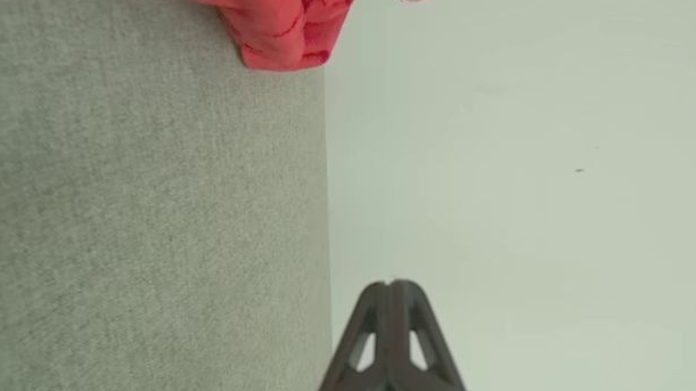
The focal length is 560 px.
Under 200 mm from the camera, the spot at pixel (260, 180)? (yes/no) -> no
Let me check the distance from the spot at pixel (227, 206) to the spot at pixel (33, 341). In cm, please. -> Estimated: 11 cm.
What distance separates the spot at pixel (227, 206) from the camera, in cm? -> Its depth is about 23 cm.
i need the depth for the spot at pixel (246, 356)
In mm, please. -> I'd estimate 254 mm.
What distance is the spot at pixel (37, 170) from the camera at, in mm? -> 129 mm from the camera.
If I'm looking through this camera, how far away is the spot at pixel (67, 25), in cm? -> Around 14 cm.
